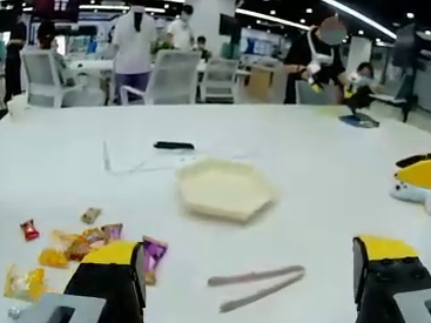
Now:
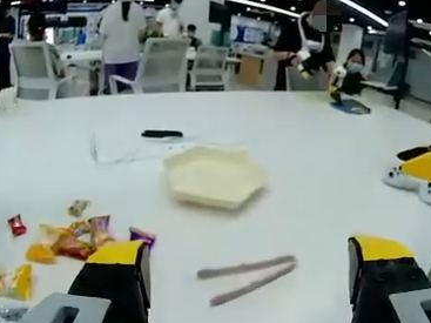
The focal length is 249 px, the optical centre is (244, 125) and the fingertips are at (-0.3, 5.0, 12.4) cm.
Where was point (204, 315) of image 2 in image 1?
[214, 321]
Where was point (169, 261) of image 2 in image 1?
[181, 269]
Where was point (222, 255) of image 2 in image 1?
[232, 264]
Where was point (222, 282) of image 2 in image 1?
[232, 290]
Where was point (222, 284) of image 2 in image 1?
[232, 292]
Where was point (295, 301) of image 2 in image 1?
[302, 308]
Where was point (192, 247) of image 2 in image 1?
[203, 256]
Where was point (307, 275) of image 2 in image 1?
[314, 284]
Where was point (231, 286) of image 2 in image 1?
[241, 293]
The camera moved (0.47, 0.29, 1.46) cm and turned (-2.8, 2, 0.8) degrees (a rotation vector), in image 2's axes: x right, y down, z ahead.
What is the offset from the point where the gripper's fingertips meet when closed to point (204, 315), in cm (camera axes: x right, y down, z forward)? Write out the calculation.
Match in image 1: (214, 321)
Lens distortion: too large to triangulate
Estimated depth ~ 22.8 cm
Right of the camera ~ -4.7 cm
Down from the camera ~ 22.2 cm
From the fingertips = (right, down, depth) - fingertips = (-4.7, 22.2, 22.8) - (-0.3, 5.0, 12.4) = (-4.4, 17.2, 10.4) cm
Between the fingers? no
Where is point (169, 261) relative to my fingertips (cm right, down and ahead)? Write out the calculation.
Match in image 1: (181, 269)
Lens distortion: too large to triangulate
Estimated depth ~ 30.0 cm
Right of the camera ~ -10.4 cm
Down from the camera ~ 18.9 cm
From the fingertips = (right, down, depth) - fingertips = (-10.4, 18.9, 30.0) - (-0.3, 5.0, 12.4) = (-10.1, 13.9, 17.6) cm
Between the fingers? no
